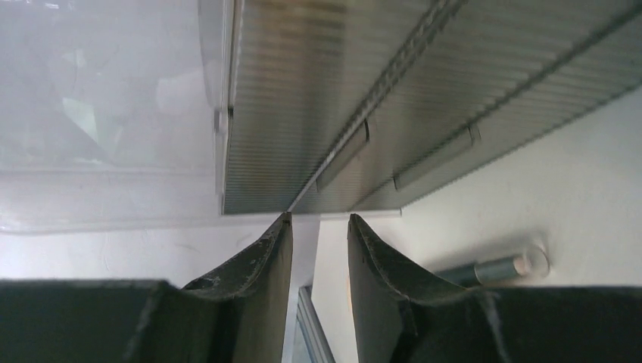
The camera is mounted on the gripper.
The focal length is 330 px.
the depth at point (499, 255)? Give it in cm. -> 19.2 cm
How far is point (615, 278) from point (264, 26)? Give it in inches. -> 6.6 in
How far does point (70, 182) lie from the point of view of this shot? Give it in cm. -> 45.5 cm
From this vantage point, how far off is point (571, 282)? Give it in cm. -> 15.3 cm
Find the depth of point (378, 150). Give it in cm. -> 16.3 cm
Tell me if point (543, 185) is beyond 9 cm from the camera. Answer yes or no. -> yes
